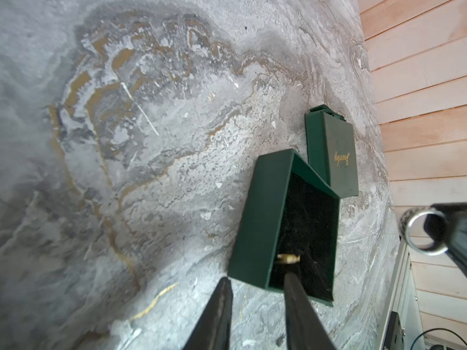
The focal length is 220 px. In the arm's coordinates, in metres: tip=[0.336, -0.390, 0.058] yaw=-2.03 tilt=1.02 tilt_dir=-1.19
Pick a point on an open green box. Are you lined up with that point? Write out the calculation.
Open green box: pixel (255, 218)
Where the gripper would land if it went straight down: (205, 268)
Offset right in the picture ≈ 0.026 m
Offset up in the picture ≈ 0.025 m
Picture right, in the arm's axes = (cos(yaw), sin(yaw)) = (cos(-2.03), sin(-2.03)) = (-0.443, -0.896)
Picture up, in the arm's axes = (-sin(yaw), cos(yaw)) = (0.896, -0.443)
Move = offset right * picture right + offset up * picture up = 0.026 * (-0.443, -0.896) + 0.025 * (0.896, -0.443) = (0.011, -0.034) m
Target = tip + move = (0.336, -0.390) + (0.011, -0.034) = (0.347, -0.424) m
Distance to move = sqrt(0.011^2 + (-0.034)^2) = 0.036 m
Lined up (within 0.02 m)? 0.036 >= 0.02, so no
